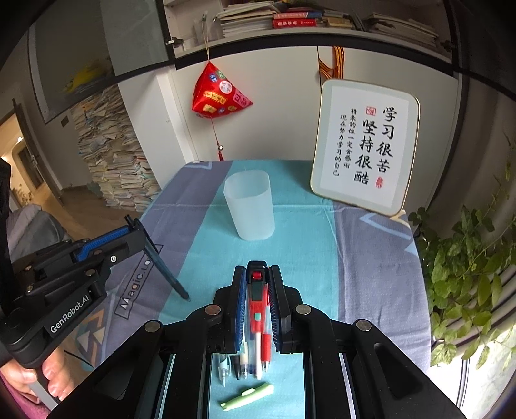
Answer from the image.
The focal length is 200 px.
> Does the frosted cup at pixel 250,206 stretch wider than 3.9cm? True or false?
true
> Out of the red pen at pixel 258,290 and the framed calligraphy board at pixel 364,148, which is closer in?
red pen
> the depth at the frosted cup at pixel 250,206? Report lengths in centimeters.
28.0
